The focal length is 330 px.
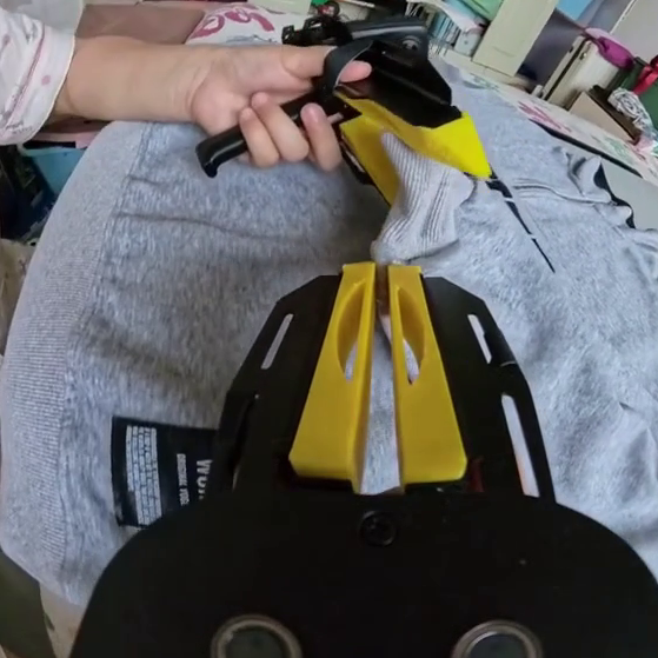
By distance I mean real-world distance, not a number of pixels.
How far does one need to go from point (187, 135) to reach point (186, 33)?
28.97 inches

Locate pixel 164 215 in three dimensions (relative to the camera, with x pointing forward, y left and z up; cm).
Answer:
(33.4, 18.5, 11.7)

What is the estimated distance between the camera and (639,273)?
49.1 cm

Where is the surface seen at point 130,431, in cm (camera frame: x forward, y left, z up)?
(24.0, 15.9, -8.4)

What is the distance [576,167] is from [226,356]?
87.9 cm

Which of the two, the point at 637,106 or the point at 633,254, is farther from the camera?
the point at 637,106

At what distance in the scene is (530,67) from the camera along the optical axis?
265.4 cm

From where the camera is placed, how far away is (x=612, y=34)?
5.579 ft

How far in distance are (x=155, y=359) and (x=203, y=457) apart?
89 millimetres

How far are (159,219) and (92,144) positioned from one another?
183 mm

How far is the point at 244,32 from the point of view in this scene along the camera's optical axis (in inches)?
25.09

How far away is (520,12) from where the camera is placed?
2.00 meters

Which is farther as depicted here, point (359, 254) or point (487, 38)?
point (487, 38)

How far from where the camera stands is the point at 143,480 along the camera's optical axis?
0.751 ft

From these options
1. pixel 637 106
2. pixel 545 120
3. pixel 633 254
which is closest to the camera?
pixel 633 254

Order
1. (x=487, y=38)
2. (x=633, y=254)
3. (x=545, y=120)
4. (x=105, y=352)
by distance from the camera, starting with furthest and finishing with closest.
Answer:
(x=487, y=38)
(x=545, y=120)
(x=633, y=254)
(x=105, y=352)

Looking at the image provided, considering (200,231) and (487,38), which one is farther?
(487,38)

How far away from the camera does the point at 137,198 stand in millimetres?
329

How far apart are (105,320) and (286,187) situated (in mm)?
254

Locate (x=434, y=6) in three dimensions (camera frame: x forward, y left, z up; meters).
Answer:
(1.778, -0.770, 2.572)

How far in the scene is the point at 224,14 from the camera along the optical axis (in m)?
0.67

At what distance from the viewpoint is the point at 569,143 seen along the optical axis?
806 millimetres

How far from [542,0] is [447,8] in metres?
1.37
